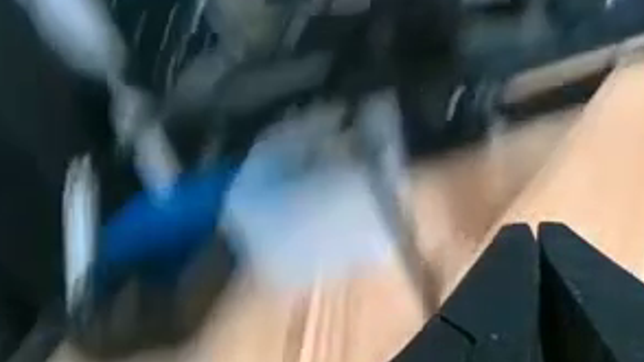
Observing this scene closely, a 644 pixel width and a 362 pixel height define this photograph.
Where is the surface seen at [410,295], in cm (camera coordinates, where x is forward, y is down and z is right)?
(51.0, 8.1, 6.4)

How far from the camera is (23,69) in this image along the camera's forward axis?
2.526 ft

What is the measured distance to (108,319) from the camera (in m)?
0.60

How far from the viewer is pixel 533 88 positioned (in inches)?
31.71

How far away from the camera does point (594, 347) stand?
6.8 centimetres

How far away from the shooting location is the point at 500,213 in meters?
0.57

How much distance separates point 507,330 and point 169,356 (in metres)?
0.53

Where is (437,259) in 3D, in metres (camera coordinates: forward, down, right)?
(0.542, 0.060, 0.088)

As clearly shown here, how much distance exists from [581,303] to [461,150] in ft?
2.23

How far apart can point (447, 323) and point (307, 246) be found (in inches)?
23.02

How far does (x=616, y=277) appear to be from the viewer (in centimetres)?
7.9

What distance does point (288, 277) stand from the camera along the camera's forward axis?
2.022ft

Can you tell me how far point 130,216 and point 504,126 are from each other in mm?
396

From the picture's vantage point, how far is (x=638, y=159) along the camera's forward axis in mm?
465

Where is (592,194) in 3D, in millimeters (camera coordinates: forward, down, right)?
(446, 10, 177)

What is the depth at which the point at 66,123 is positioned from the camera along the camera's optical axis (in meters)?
0.79
